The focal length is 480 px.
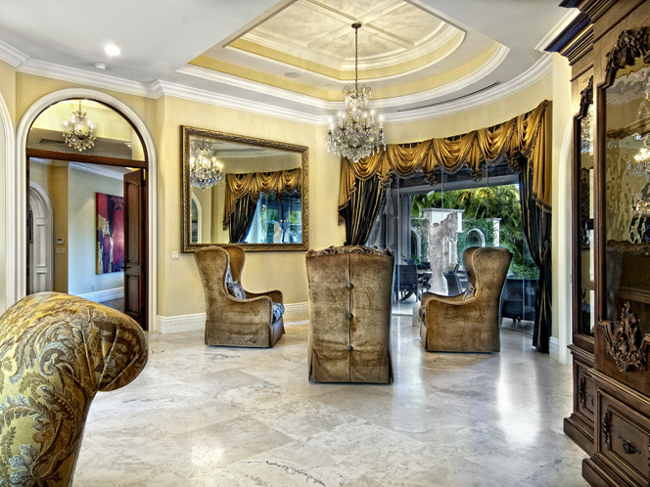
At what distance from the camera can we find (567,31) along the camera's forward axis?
3169 millimetres

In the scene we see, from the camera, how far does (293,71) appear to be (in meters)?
6.50

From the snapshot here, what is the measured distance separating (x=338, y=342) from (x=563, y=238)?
255 centimetres

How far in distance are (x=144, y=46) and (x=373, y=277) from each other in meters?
3.41

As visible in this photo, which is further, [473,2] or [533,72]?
[533,72]

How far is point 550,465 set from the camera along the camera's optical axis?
2613mm

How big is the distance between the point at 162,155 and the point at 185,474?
181 inches

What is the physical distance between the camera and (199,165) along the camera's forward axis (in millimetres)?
6444

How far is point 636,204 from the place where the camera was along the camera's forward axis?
84.5 inches

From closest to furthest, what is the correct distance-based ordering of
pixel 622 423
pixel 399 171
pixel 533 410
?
pixel 622 423 < pixel 533 410 < pixel 399 171

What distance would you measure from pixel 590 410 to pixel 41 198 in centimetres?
958

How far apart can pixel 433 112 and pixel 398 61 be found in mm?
1024

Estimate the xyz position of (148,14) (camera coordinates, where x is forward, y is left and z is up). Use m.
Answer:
(4.29, 1.59, 2.06)

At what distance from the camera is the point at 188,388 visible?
393 centimetres

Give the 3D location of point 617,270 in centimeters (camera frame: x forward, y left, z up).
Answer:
(228, -136, -13)

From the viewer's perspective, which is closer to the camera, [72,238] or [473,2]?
[473,2]

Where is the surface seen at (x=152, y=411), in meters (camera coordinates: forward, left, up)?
(3.42, 1.24, -1.20)

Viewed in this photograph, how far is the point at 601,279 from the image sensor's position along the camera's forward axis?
2.38 m

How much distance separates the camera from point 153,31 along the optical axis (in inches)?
183

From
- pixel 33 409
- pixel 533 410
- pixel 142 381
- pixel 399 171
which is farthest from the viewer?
pixel 399 171

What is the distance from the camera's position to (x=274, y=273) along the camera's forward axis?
23.8 ft

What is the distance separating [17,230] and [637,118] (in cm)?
574

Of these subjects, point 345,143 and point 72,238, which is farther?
point 72,238
